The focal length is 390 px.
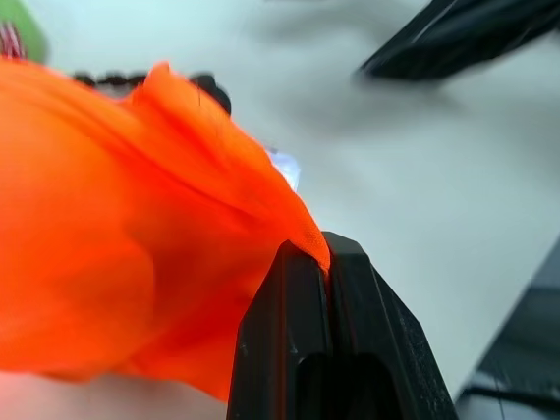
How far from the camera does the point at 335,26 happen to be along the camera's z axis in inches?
9.41

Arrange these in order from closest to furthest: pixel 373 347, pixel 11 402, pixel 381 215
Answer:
pixel 373 347, pixel 11 402, pixel 381 215

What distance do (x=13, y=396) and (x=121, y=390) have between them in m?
0.03

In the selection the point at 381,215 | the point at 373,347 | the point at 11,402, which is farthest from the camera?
the point at 381,215

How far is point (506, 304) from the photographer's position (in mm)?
156

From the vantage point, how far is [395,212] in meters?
0.17

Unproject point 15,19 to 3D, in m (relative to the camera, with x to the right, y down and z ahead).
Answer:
(-0.126, -0.091, 0.185)

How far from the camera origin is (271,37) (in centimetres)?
22.6

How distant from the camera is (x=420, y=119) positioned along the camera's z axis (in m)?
0.21

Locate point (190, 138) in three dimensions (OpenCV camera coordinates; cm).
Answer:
(-2.3, -1.8, 10.1)

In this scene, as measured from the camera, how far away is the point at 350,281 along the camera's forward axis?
0.230 ft

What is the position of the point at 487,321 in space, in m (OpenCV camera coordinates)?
(0.081, 0.044, 0.150)

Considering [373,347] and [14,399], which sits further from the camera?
[14,399]

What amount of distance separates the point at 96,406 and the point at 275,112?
145 millimetres

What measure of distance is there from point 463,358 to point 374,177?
0.276 feet

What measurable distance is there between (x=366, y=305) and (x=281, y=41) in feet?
0.65

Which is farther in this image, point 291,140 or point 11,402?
point 291,140

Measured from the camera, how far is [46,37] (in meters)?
0.20

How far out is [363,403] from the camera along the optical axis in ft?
0.20

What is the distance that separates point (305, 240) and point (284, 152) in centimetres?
10.6

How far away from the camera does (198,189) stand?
0.334 feet
